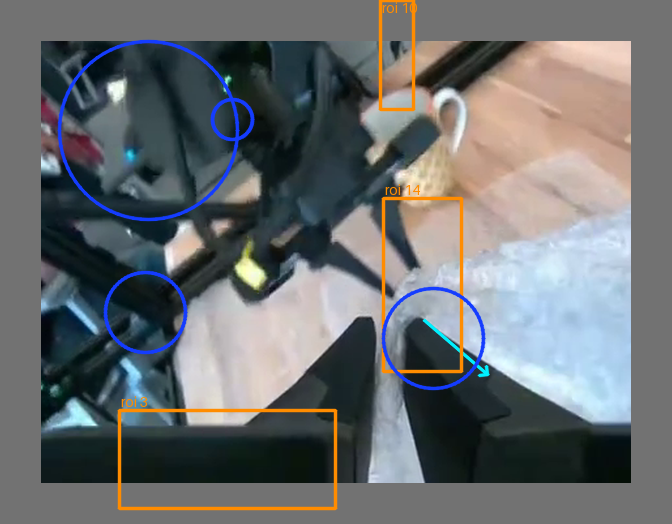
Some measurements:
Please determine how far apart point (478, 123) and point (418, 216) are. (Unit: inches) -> 6.1 inches
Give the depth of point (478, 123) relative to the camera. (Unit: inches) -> 20.6 inches
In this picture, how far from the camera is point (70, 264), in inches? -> 19.9 inches
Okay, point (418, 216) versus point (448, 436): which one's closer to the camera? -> point (448, 436)
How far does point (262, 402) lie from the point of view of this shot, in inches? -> 17.3 inches
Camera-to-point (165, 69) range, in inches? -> 9.2 inches
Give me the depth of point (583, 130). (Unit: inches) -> 17.0 inches
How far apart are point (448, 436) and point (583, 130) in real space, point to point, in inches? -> 18.4 inches
